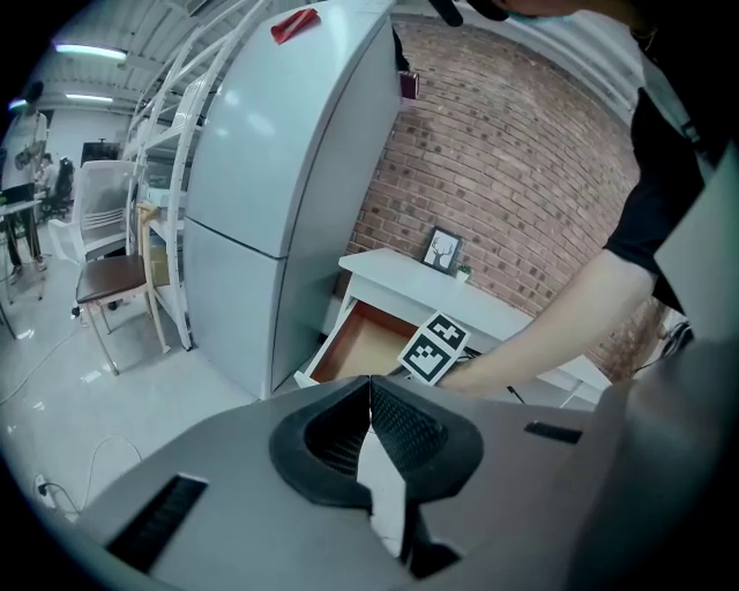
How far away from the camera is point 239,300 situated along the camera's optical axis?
465mm

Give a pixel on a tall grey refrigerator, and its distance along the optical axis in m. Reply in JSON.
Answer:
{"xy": [277, 209], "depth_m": 0.350}

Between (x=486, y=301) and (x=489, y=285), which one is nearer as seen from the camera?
(x=486, y=301)

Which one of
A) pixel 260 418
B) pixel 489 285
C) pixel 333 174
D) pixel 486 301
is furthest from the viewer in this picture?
pixel 489 285

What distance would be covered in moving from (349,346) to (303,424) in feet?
1.508

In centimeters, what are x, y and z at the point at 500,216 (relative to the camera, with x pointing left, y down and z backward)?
(-65.9, -38.7, -71.8)

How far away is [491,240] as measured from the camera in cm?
76.5

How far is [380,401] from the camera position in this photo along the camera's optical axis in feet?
0.289

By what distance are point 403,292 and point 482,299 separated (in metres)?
0.504

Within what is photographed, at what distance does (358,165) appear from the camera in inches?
22.57

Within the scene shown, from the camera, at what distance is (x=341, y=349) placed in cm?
48.3

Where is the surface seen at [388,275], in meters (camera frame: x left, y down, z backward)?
(-0.045, -0.042, -0.406)

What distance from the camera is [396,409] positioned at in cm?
7.4

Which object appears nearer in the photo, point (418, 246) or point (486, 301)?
point (486, 301)

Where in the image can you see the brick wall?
[520, 173]

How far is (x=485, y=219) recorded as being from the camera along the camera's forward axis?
74.4 centimetres

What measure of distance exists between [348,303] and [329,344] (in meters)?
0.121

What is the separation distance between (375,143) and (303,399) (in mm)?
861

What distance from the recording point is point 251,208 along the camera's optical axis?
1.182 ft
